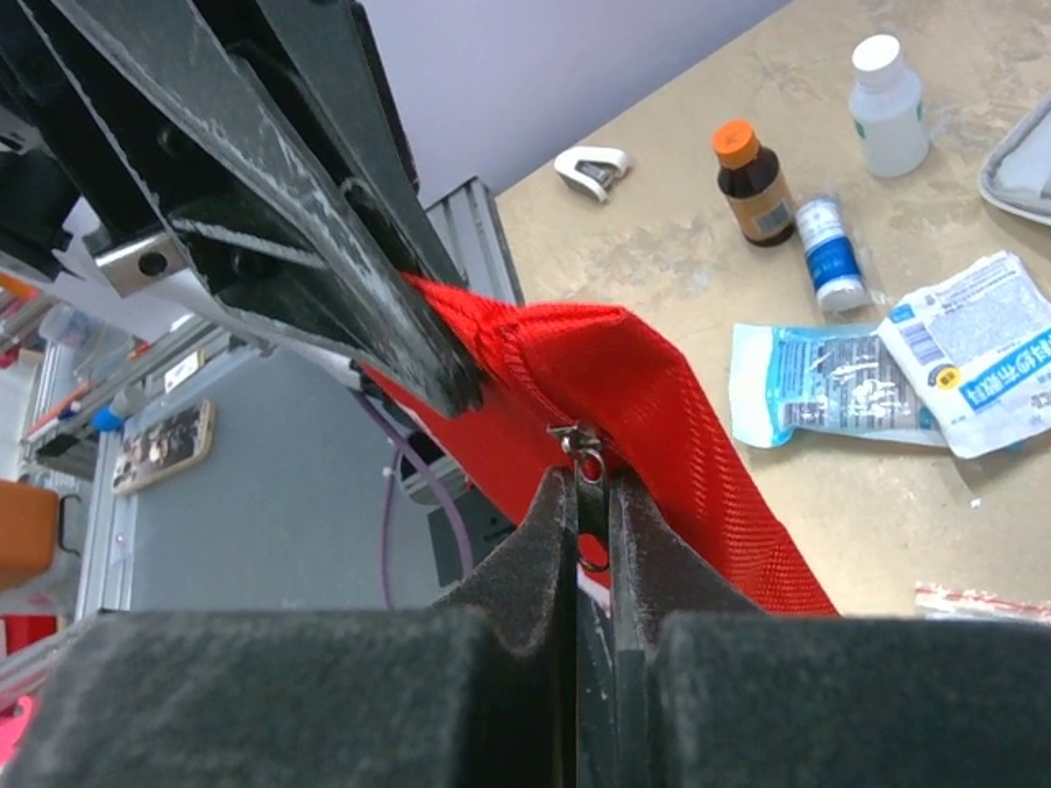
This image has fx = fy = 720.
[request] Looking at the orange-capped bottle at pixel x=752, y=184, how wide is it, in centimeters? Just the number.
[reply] 4.1
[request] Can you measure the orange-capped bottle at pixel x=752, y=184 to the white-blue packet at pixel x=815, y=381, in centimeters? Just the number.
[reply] 14.5
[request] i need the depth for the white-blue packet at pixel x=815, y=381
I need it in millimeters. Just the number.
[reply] 463
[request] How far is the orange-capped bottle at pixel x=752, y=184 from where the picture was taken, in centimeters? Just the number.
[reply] 49.3
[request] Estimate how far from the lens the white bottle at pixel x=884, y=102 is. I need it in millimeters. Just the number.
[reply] 463
